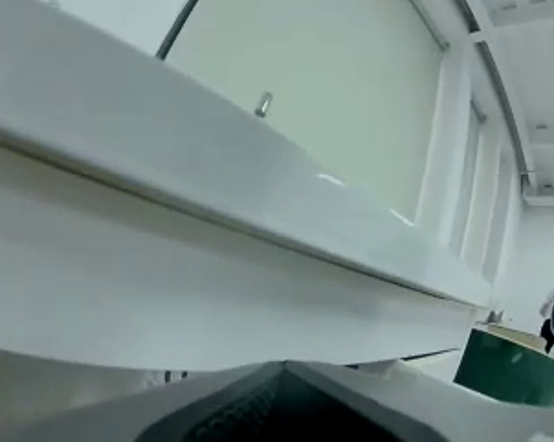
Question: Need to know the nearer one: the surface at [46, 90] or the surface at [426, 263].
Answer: The surface at [46, 90]

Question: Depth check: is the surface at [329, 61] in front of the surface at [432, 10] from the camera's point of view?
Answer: Yes

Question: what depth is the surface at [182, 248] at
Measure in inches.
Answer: 5.8 in

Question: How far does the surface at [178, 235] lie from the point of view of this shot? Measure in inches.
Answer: 5.7 in

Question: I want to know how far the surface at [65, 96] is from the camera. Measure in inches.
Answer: 3.0 in

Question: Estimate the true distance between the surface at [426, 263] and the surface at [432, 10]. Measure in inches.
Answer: 86.4 in

